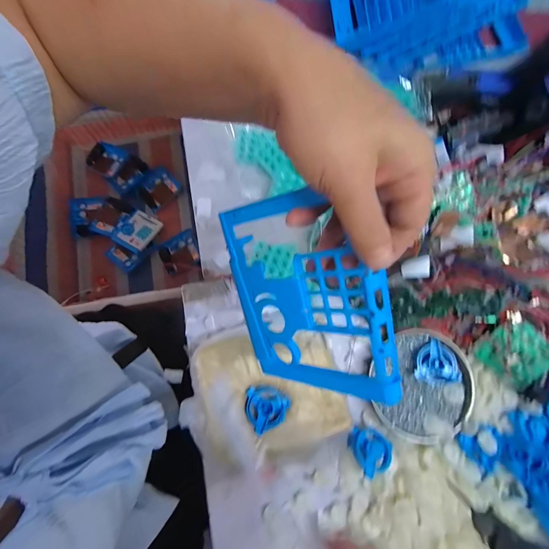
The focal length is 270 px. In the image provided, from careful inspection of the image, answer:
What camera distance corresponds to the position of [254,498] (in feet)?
1.118

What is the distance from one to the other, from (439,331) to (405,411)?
0.383 feet

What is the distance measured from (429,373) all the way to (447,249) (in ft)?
0.567

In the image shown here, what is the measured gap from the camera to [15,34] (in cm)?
16.7

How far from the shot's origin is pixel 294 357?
23.4cm

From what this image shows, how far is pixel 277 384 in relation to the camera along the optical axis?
0.345m

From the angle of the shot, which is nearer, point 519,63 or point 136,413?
point 136,413

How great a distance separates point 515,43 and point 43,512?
31.02 inches

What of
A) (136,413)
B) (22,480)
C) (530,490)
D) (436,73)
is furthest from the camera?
(436,73)

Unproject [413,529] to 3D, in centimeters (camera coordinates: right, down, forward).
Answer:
(16.6, 30.7, 32.3)

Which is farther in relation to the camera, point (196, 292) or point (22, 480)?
point (196, 292)

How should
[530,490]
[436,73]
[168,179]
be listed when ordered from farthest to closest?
[168,179], [436,73], [530,490]

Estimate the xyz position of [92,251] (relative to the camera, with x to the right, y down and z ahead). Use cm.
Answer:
(-70.9, -9.0, 101.2)

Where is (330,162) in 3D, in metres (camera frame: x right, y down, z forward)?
(0.027, -0.055, 0.135)

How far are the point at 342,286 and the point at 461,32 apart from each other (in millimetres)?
485

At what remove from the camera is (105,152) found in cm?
112.1

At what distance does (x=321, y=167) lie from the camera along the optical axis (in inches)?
5.45

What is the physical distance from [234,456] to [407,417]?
9.06 inches

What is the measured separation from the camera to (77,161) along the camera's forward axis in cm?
106.9

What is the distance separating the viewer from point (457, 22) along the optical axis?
40.1cm

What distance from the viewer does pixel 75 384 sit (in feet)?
0.714

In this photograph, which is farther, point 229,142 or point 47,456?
point 229,142

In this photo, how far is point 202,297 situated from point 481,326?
0.392 m
